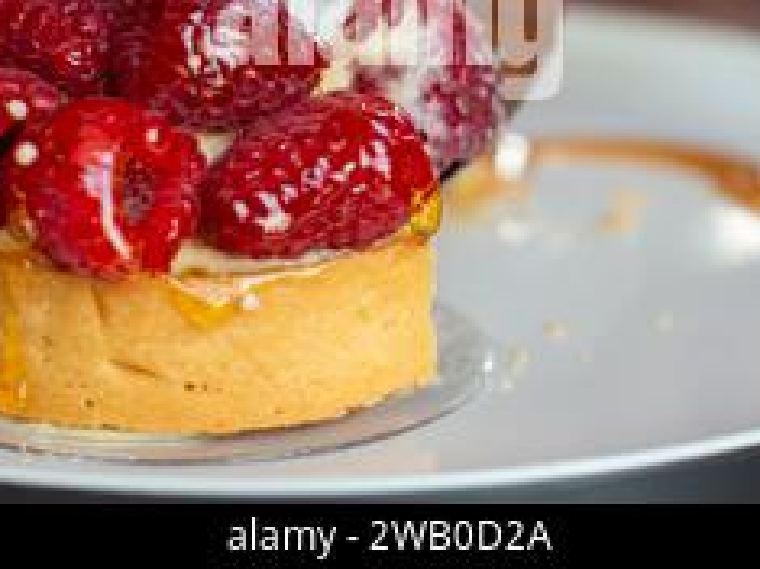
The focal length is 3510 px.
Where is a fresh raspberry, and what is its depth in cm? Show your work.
Position in the image: (318, 179)
Endpoints: (205, 211), (425, 150)
Size in the image = sqrt((425 - 205)^2 + (211 - 150)^2) = 228 px
Physical size: about 2.9 cm
Distance = focal length * physical size / size in the image = 3510 * 2.9 / 228 = 44.6 cm
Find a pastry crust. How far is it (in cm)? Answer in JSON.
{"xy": [163, 337], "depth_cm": 44.5}
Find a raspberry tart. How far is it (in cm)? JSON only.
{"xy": [166, 143], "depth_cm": 43.5}
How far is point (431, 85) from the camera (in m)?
0.480
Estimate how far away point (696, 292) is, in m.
0.504
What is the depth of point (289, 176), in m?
0.439
